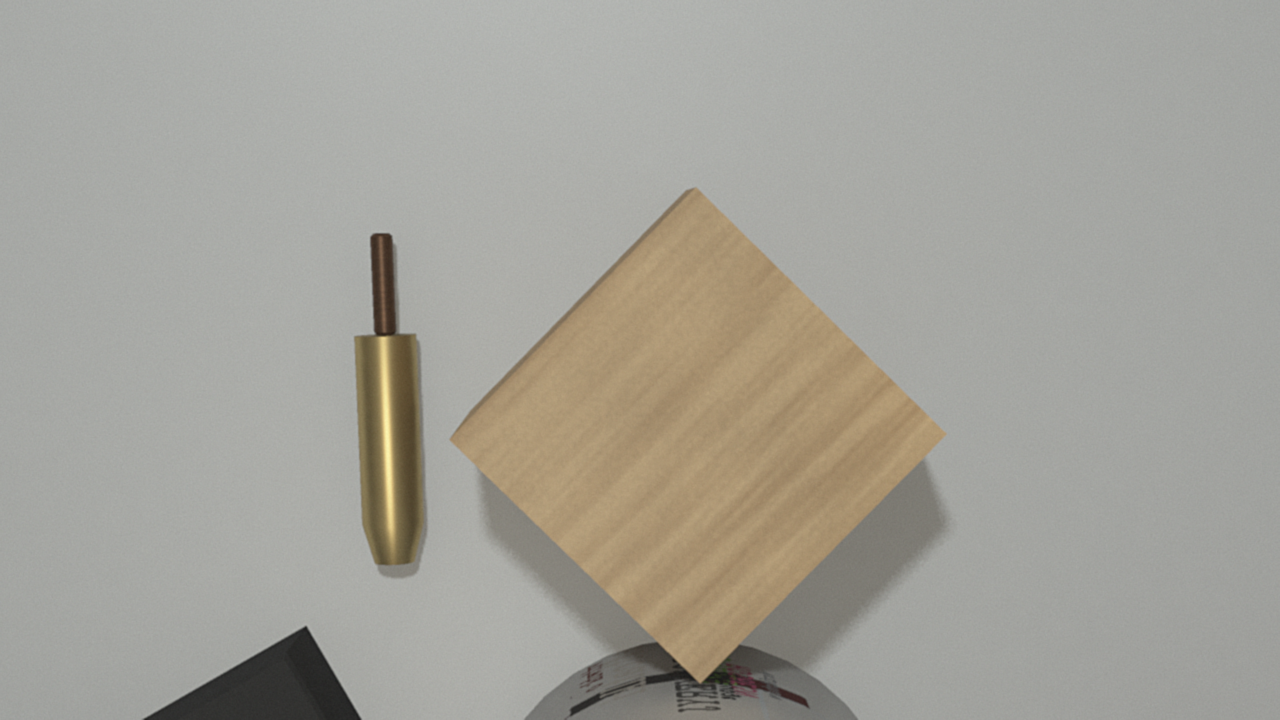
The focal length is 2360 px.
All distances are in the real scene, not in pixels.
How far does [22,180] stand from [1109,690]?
0.706ft

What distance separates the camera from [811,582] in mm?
425

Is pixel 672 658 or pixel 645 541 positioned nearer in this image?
pixel 645 541

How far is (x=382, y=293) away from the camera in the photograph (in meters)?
0.413

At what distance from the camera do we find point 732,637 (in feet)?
1.213

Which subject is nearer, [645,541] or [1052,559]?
[645,541]

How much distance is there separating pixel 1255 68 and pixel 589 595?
15.2 cm

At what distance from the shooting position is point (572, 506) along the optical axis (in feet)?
1.208

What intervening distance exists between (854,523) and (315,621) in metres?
0.110

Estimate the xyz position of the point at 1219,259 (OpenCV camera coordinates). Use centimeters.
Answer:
(10.4, -1.8, 42.2)

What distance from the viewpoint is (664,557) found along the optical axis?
1.210 feet

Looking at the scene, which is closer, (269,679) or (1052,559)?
(269,679)

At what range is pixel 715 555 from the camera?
0.369 metres

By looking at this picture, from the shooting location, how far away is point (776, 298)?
0.366 meters

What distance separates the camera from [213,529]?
423 mm

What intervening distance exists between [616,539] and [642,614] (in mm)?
13

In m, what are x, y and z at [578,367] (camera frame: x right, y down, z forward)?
(-0.010, 0.001, 0.367)

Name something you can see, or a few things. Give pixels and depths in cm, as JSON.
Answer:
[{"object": "plug", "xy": [388, 422], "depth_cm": 41.1}]
